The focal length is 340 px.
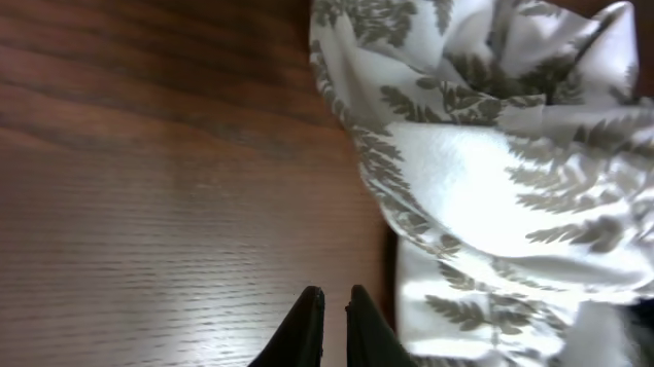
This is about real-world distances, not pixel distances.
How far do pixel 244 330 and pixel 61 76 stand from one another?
14.8 cm

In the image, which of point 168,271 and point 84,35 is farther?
point 168,271

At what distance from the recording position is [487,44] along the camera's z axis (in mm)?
190

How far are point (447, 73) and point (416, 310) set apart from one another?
138 millimetres

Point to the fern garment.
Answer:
(482, 175)

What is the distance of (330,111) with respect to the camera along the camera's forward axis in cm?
18.2

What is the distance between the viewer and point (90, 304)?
15.4 centimetres

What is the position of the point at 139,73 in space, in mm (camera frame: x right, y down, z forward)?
(-83, -49, 148)

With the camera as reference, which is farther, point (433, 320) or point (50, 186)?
point (433, 320)

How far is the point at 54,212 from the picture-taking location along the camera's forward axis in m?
0.14

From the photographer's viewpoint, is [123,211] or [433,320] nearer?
[123,211]

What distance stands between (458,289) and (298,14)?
175 mm

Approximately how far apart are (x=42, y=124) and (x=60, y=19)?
0.04 m

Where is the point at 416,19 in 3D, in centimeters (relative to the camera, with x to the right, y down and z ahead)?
(4.6, -8.4, 16.9)

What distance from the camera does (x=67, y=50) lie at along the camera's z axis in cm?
13.8

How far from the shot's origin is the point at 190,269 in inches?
6.60

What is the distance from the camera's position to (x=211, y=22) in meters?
0.15

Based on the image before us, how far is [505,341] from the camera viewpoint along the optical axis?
0.651 ft
